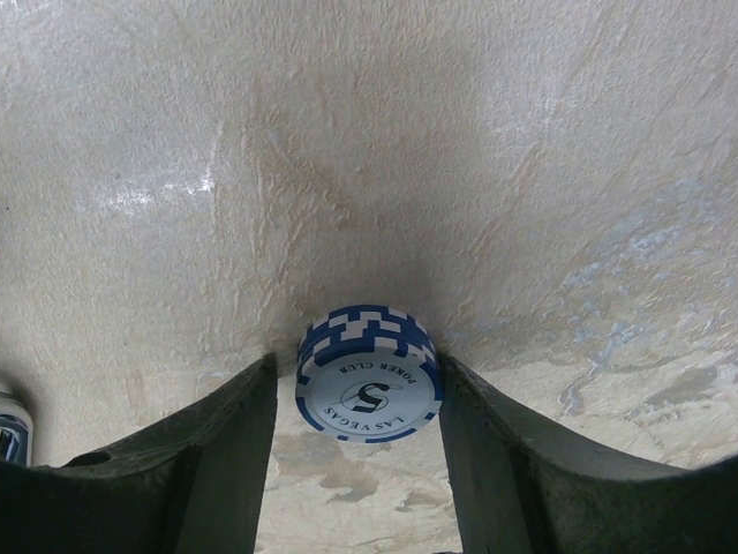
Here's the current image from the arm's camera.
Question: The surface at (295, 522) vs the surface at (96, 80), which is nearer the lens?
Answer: I'd say the surface at (96, 80).

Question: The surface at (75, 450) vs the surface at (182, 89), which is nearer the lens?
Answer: I'd say the surface at (182, 89).

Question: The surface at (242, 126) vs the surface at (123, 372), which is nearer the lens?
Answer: I'd say the surface at (242, 126).

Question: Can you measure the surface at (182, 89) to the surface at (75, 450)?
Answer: They're about 0.138 meters apart.

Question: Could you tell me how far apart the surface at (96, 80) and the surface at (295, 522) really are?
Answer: Approximately 0.177 meters.

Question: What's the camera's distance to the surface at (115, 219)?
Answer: 0.119 meters.

